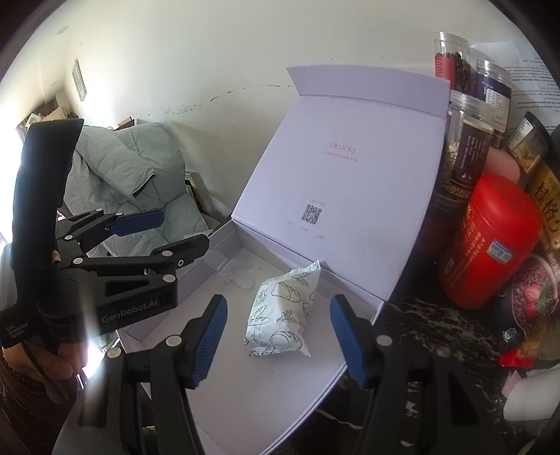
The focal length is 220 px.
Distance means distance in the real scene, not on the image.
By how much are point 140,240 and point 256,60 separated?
0.614 m

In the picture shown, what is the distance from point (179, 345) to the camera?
69 mm

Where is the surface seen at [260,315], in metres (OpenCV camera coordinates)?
(-0.017, 0.071, 0.201)

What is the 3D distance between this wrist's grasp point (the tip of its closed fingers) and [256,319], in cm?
8.7

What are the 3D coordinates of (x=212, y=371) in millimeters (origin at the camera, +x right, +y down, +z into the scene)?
(-75, 148, 207)

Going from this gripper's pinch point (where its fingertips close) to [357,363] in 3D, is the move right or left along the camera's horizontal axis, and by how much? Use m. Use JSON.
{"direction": "right", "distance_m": 0.029}

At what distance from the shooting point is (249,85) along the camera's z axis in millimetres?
401

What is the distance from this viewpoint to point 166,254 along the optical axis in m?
0.127

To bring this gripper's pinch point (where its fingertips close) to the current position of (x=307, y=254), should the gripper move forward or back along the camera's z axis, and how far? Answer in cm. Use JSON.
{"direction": "forward", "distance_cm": 9.9}

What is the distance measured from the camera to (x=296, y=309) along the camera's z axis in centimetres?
19.5

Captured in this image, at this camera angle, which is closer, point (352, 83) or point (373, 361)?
point (373, 361)

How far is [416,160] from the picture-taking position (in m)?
0.182

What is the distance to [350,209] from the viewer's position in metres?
0.211

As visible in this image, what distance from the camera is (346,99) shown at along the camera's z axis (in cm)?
23.9

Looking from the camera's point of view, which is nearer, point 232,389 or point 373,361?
point 373,361

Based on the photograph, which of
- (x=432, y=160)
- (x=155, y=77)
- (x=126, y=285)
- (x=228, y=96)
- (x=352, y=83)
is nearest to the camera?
(x=126, y=285)

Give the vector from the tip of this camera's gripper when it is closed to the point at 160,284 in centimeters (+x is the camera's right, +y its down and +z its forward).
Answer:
(-6.4, -1.4, -2.8)

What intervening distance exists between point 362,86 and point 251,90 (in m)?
0.308

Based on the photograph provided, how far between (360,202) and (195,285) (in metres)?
0.240

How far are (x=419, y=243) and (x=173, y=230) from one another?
0.766 meters

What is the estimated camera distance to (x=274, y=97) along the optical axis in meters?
0.397

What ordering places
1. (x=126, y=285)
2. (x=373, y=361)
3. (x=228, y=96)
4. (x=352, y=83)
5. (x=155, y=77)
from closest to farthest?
1. (x=373, y=361)
2. (x=126, y=285)
3. (x=352, y=83)
4. (x=228, y=96)
5. (x=155, y=77)

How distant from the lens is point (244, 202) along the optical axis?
28.7 cm

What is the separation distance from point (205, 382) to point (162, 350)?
0.184 metres

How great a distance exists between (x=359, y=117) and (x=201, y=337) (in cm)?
27.9

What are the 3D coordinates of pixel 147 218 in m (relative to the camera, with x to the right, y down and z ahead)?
(-0.123, -0.022, 0.176)
